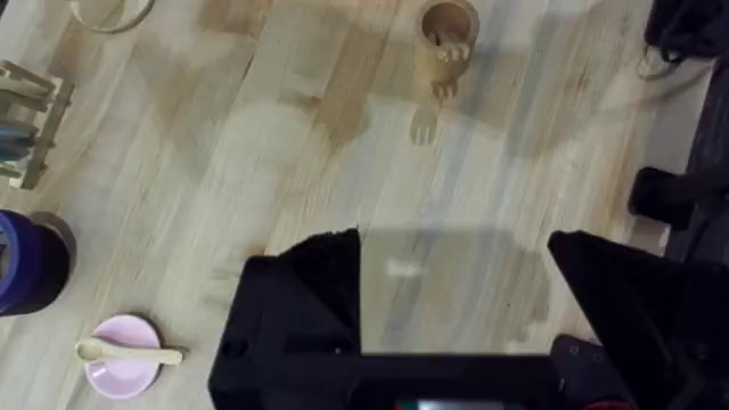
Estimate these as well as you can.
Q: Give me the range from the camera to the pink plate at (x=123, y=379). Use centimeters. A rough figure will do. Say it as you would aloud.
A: Forty-one centimetres.
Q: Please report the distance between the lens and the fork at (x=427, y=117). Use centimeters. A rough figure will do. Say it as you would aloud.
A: Forty-two centimetres.
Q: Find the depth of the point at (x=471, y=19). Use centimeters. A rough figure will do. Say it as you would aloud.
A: Thirty-seven centimetres.
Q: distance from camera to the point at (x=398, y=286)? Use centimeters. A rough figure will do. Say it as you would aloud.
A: Forty centimetres.
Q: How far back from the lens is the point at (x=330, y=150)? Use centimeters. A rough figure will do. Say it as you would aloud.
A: Forty-three centimetres.
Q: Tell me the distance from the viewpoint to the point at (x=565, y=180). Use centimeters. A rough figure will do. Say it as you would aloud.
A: Forty centimetres.
